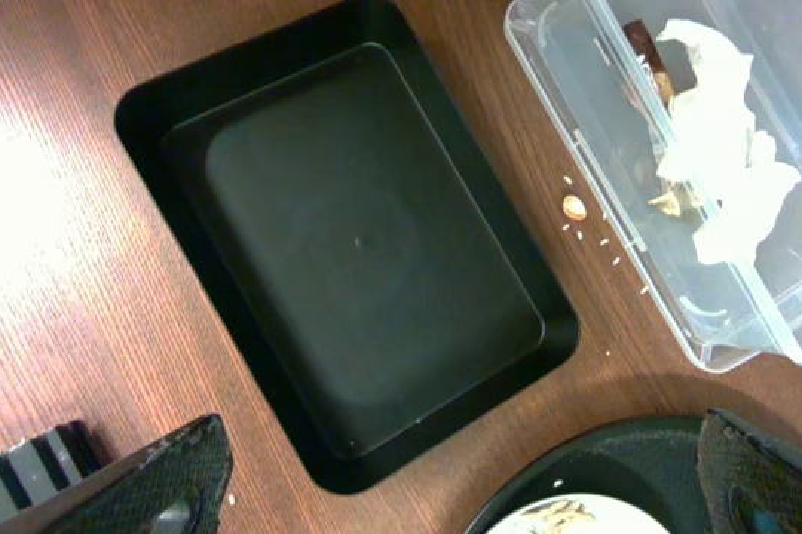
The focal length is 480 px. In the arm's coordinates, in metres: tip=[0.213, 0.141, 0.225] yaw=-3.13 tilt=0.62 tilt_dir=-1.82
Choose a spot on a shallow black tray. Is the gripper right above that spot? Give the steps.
Shallow black tray: pixel (372, 269)
Going straight down, the gripper lands at: (401, 363)
Error right in the image ≈ -0.022 m
Error up in the image ≈ 0.064 m
Image right, in the arm's axes = (cos(yaw), sin(yaw)) = (cos(-3.13), sin(-3.13)) = (-1.000, -0.012)
Image up, in the arm's axes = (-sin(yaw), cos(yaw)) = (0.012, -1.000)
Move = error right * image right + error up * image up = -0.022 * (-1.000, -0.012) + 0.064 * (0.012, -1.000) = (0.023, -0.064) m
Target = tip + move = (0.213, 0.141) + (0.023, -0.064) = (0.236, 0.077) m
Length of the move = sqrt(0.023^2 + (-0.064)^2) = 0.068 m
Lined up (within 0.02 m)? 0.068 >= 0.02, so no
